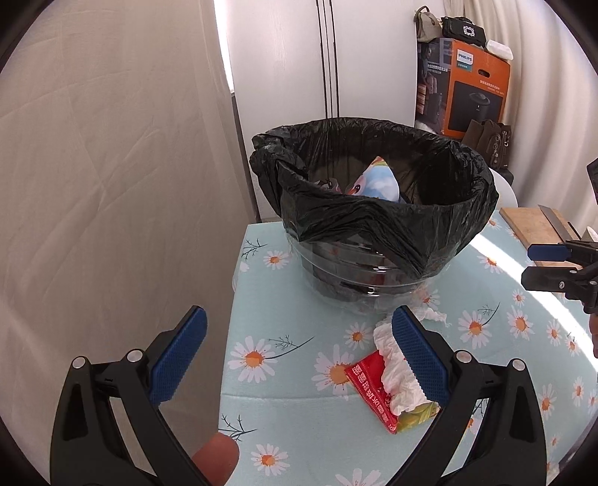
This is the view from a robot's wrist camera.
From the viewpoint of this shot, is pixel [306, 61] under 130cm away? yes
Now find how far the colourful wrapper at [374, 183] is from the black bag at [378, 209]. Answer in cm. approx. 11.5cm
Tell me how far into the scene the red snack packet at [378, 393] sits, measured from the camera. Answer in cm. approx. 18.5cm
